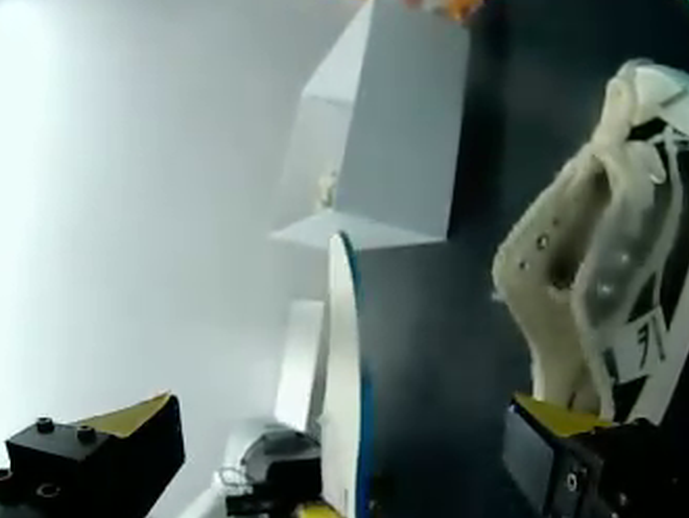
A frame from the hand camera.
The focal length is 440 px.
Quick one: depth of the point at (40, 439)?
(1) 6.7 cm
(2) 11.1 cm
1
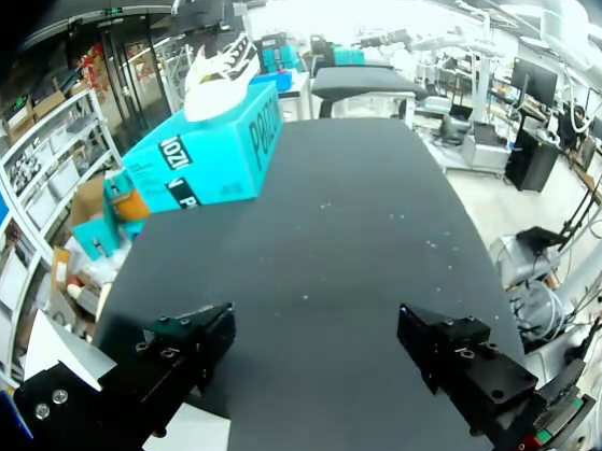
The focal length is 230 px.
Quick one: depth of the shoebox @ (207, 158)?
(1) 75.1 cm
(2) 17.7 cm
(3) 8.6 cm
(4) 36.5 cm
4
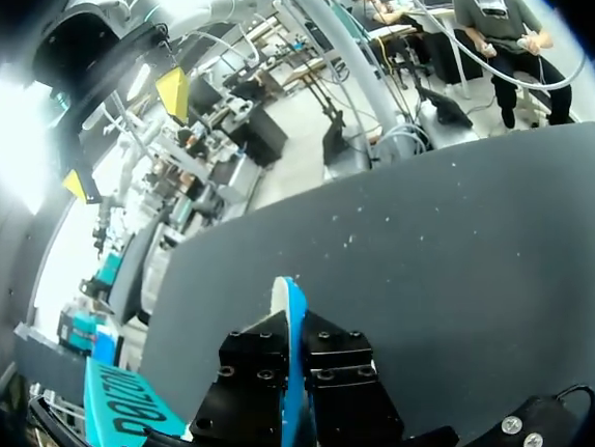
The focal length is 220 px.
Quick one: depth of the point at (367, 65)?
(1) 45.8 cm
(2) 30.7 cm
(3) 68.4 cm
3
